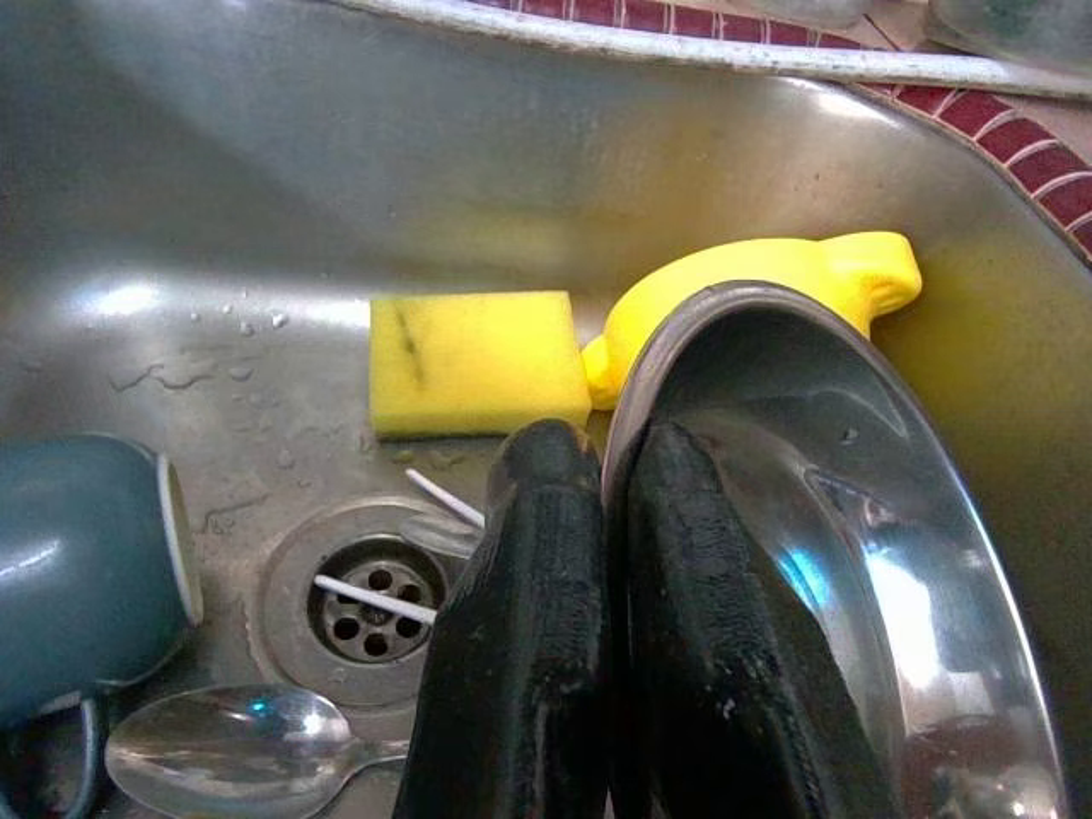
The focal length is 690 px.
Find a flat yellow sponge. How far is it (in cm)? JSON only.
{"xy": [473, 360], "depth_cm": 28.3}
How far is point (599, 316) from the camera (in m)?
0.305
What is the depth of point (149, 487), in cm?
18.2
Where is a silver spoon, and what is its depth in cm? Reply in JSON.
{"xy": [231, 751], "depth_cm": 19.1}
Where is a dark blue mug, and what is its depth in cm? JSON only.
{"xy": [79, 572], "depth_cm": 16.3}
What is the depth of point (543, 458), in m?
0.084
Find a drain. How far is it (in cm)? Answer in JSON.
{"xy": [364, 613], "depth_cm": 24.1}
